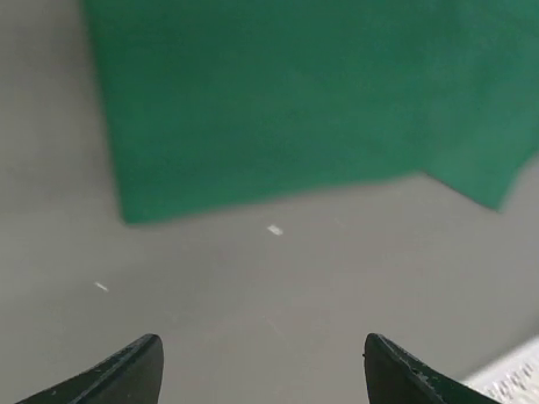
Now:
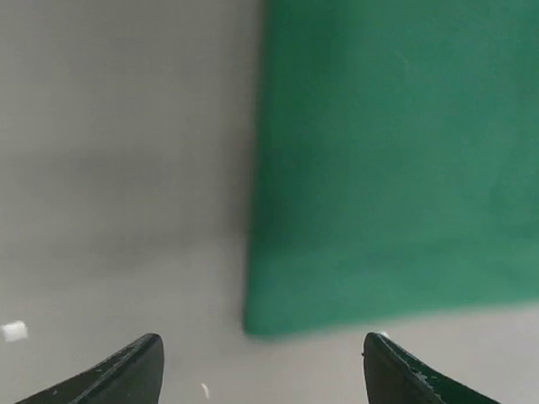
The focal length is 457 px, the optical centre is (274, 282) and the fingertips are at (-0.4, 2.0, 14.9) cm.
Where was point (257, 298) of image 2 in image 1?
[129, 191]
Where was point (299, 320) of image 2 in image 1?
[174, 206]
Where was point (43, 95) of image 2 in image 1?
out of view
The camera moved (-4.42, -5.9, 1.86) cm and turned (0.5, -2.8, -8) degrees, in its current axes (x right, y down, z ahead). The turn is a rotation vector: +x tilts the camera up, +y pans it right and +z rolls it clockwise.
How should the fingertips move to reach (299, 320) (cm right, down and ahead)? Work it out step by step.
Match in image 1: (174, 206)
Lens distortion: small
Without the rotation = (174, 206) rotated by (-0.5, 2.8, 8) degrees = (208, 199)
Shift in y = 199 - 320 = -121 px
Pixels from centre = 199 - 282 = -83 px
Depth = (focal length * move down - pixels from centre * move ahead) / shift = (457 * (-5.9) - (-83) * 1.86) / (-121) = (-2696.3 - (-154.38)) / (-121) = -2541.92 / (-121) = 21.0 cm
Right of the camera = (x - centre x) * depth / focal length = (299 - 274) * 21.0 / 457 = 1.1 cm
Down from the camera = (y - centre y) * depth / focal length = (320 - 282) * 21.0 / 457 = 1.7 cm
From the fingertips = (right, down, depth) - fingertips = (1.1, 1.7, 21.0) - (-0.4, 2.0, 14.9) = (1.5, -0.3, 6.1) cm
Between the fingers? no
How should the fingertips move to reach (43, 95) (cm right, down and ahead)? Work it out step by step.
Match in image 1: out of view, so can't triangulate
Depth by eye ≈ 13.4 cm
Right of the camera ≈ -6.9 cm
Down from the camera ≈ -5.6 cm
From the fingertips = (right, down, depth) - fingertips = (-6.9, -5.6, 13.4) - (-0.4, 2.0, 14.9) = (-6.5, -7.6, -1.5) cm
Between the fingers? no
